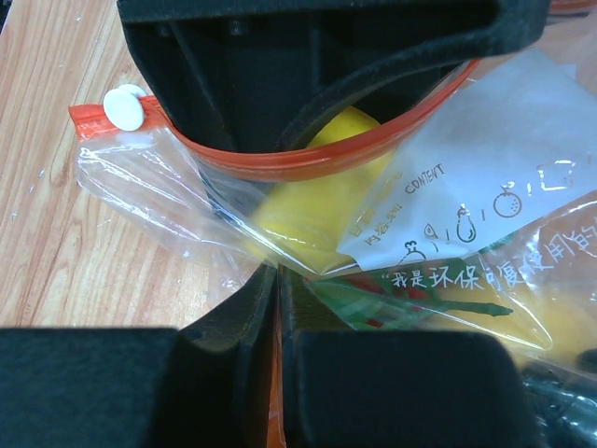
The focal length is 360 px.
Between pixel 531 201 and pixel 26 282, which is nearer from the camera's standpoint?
pixel 531 201

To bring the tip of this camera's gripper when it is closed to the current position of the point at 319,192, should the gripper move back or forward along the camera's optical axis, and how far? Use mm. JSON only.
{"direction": "back", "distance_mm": 23}

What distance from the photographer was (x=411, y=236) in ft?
0.401

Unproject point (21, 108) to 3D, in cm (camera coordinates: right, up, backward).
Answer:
(-15.6, 6.4, -20.5)

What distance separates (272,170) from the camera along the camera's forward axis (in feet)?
0.354

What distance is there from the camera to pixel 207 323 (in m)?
0.083

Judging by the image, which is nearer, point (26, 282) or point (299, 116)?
point (299, 116)

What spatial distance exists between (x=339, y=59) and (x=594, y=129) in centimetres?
9.2

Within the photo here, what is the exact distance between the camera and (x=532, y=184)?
0.118 m

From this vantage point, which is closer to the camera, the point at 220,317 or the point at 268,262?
the point at 220,317

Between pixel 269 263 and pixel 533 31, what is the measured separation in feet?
0.361

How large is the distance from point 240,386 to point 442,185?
0.096m

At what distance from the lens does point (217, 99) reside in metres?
0.103

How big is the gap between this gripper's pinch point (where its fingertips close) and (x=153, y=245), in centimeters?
9.2

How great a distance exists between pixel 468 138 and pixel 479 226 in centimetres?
3.1

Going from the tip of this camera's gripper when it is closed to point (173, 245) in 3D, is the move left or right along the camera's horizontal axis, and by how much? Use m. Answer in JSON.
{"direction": "left", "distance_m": 0.062}

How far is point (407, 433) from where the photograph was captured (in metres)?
0.028

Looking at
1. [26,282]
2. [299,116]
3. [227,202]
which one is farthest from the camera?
[26,282]

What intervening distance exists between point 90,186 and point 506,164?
20.4cm

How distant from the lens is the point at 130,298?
20.2 centimetres

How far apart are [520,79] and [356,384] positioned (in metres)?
0.128

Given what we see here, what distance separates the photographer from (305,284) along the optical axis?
116 mm

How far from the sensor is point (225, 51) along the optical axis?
0.327 feet

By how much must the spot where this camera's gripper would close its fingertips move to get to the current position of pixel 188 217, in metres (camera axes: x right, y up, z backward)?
(-0.055, 0.022, -0.058)

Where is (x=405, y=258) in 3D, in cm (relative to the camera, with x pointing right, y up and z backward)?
(3.7, -1.2, -12.2)

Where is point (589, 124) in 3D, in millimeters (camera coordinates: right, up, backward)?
(92, 31, -113)

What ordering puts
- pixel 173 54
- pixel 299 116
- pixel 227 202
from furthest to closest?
pixel 227 202 > pixel 173 54 > pixel 299 116
